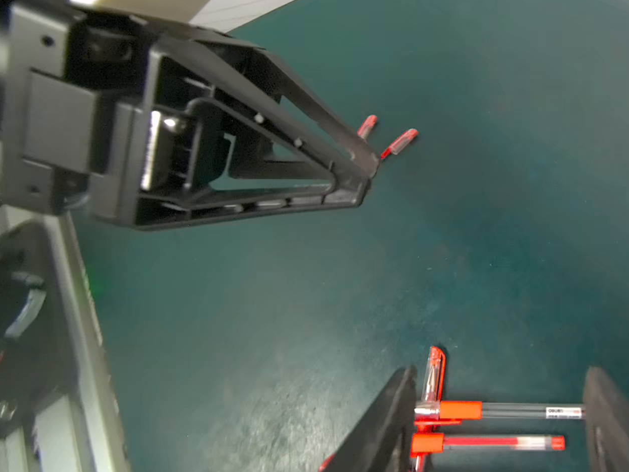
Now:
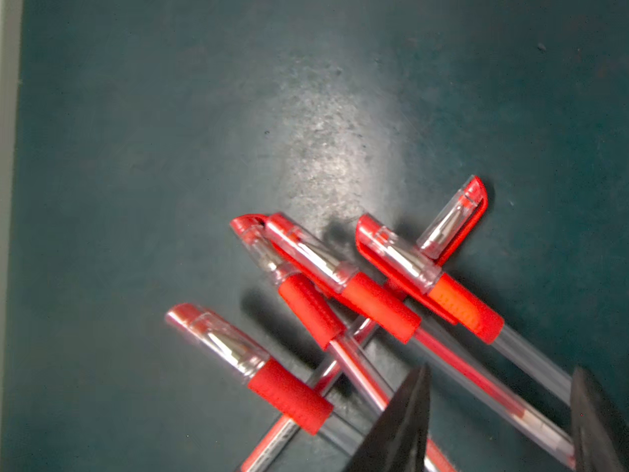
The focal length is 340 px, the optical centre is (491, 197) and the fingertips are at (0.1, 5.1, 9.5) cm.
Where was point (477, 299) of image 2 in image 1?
[463, 401]
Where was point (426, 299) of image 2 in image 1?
[439, 420]
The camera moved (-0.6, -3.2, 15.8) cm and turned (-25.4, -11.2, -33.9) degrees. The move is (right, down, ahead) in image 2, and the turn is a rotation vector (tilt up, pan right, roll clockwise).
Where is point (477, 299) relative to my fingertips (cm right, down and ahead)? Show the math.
Match in image 1: (463, 401)
Lens distortion: small, but non-square pixels can throw off triangulation
Depth ≈ 13.6 cm
Right of the camera ≈ -0.5 cm
Down from the camera ≈ 3.8 cm
From the fingertips = (right, down, depth) - fingertips = (-0.5, 3.8, 13.6) - (0.1, 5.1, 9.5) = (-0.6, -1.3, 4.1) cm
Between the fingers? no
